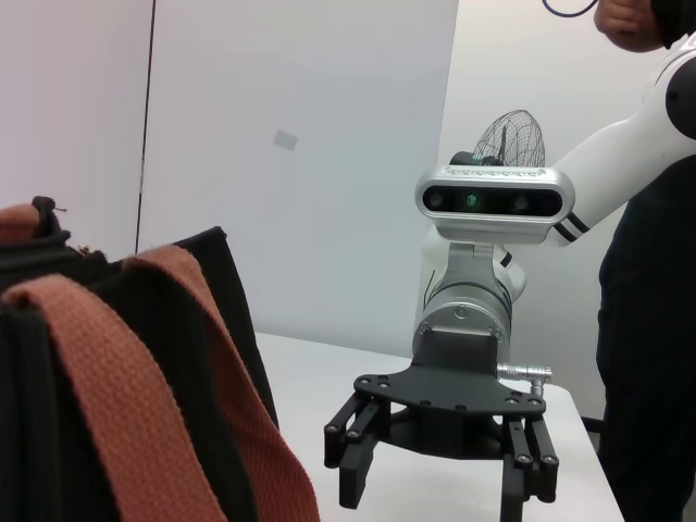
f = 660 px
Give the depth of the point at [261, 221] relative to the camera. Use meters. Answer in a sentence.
From the viewpoint of this photo, the point at [261, 221] is 0.908 m away.

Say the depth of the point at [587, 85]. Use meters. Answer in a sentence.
From the viewpoint of this photo, the point at [587, 85] is 2.316 m away.

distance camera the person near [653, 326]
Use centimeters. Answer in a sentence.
In this image, the depth of the person near [653, 326] is roughly 103.3 cm.

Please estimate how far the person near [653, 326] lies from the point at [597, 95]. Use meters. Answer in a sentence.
The estimated distance from the point at [597, 95] to the person near [653, 326] is 1.511 m.

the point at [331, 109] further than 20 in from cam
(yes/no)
Yes

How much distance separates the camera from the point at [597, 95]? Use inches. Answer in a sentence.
The depth of the point at [597, 95] is 91.2 in.

